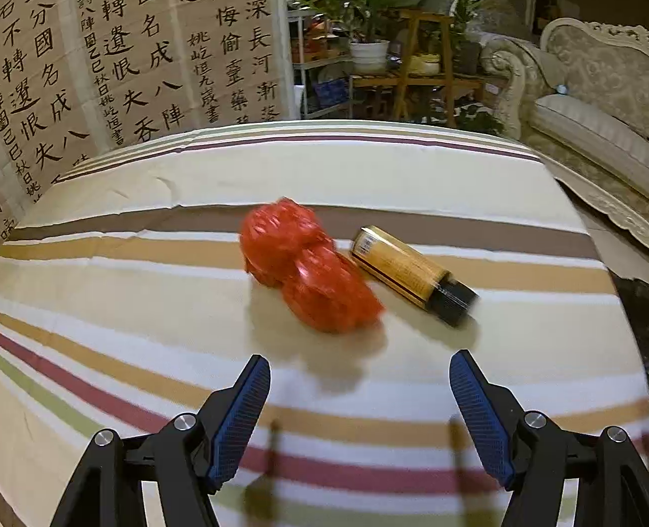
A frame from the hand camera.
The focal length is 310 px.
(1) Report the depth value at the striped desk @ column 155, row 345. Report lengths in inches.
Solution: 6.1 inches.
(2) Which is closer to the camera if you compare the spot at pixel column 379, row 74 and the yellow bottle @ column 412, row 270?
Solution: The yellow bottle @ column 412, row 270.
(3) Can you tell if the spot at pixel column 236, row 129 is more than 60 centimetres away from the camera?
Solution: No.
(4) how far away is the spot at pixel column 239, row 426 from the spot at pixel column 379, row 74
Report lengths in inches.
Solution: 48.5 inches.
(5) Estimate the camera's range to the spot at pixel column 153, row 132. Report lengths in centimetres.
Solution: 75.5 centimetres.
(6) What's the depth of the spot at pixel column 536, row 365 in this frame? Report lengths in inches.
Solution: 4.8 inches.
